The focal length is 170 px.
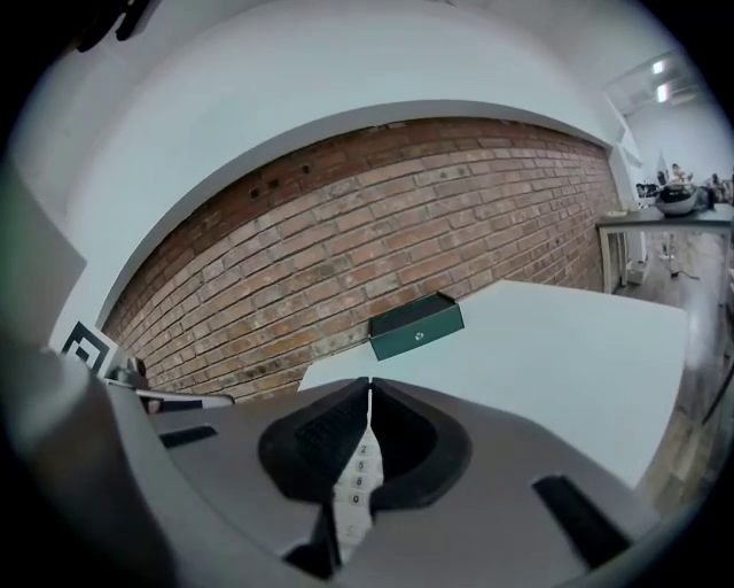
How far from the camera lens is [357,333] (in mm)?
582

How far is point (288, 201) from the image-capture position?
508 millimetres

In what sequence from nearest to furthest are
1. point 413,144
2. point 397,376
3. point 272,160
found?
point 397,376 < point 272,160 < point 413,144

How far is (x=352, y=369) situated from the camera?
1.500 ft

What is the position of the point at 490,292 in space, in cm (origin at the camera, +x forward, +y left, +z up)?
(54.7, -42.8, 0.4)

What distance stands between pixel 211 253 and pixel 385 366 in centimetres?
71.5

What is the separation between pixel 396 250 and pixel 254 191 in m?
0.54

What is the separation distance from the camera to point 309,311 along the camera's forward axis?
56.0cm

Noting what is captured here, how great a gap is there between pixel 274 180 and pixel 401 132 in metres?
0.49

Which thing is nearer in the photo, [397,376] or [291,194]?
[397,376]

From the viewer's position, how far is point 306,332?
1.865 feet

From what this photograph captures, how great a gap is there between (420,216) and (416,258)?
0.15m

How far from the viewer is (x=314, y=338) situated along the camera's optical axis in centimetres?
57.3

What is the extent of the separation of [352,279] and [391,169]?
0.40 metres

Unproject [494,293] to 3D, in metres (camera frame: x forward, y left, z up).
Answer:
(0.526, -0.432, 0.000)

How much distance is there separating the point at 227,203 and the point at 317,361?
664 mm

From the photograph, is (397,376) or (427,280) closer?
(397,376)

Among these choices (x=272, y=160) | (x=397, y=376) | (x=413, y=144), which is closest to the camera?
(x=397, y=376)

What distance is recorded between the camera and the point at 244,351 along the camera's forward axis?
562 millimetres

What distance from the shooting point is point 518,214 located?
0.58 meters

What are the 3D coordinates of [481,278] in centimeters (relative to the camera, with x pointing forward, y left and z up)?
(59.5, -42.3, 5.7)

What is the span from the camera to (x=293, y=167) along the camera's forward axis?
491 mm

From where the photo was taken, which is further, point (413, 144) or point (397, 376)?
point (413, 144)
